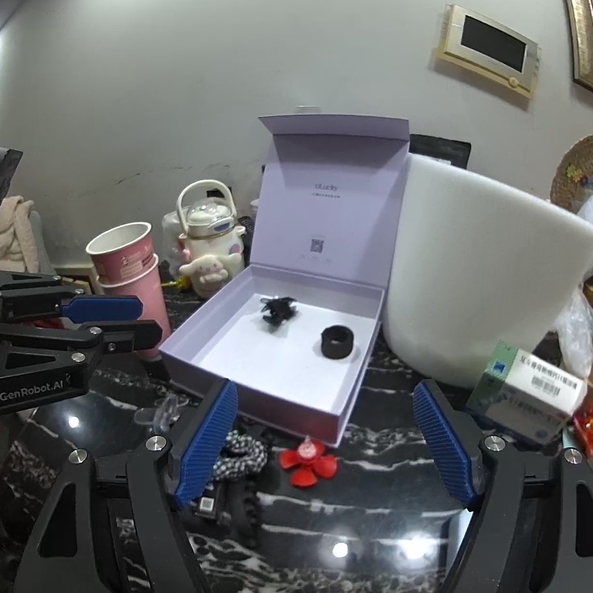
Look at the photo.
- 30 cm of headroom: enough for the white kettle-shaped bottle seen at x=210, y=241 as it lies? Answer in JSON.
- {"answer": true}
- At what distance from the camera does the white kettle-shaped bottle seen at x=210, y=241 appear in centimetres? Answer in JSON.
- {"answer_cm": 41.7}
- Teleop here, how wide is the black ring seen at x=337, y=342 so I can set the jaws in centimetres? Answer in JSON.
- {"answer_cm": 4.0}
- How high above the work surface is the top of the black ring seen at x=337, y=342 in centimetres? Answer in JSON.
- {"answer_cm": 2.9}
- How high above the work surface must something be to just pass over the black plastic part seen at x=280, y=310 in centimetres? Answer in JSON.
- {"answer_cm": 3.9}
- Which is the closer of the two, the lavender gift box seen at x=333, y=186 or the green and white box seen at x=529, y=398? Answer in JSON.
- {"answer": "green and white box"}
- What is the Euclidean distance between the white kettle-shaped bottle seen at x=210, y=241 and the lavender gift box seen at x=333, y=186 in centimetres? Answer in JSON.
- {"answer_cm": 20.1}
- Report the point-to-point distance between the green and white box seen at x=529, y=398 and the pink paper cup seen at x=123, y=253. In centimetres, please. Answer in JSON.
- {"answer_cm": 45.3}
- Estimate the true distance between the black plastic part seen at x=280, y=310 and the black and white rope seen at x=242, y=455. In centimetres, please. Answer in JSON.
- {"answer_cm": 23.1}
